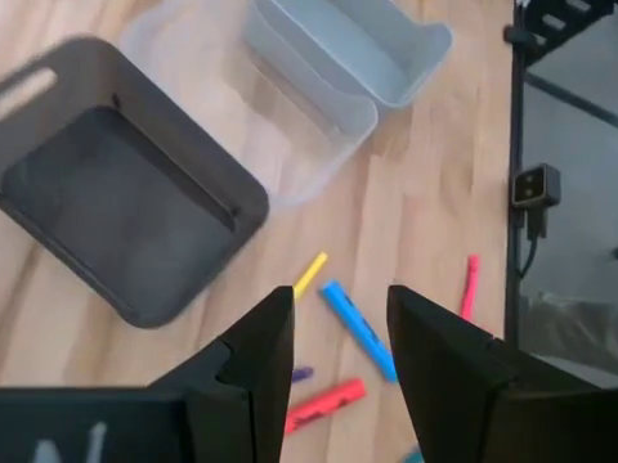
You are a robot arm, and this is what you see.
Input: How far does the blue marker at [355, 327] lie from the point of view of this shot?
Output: It's roughly 39.6 centimeters from the lens.
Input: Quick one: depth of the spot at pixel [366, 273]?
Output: 43.1 centimeters from the camera.
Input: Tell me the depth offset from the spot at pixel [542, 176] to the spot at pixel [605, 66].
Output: It's 162.1 centimeters deeper.
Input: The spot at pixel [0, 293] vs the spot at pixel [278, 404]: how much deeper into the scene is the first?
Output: Looks like 23.5 centimeters.
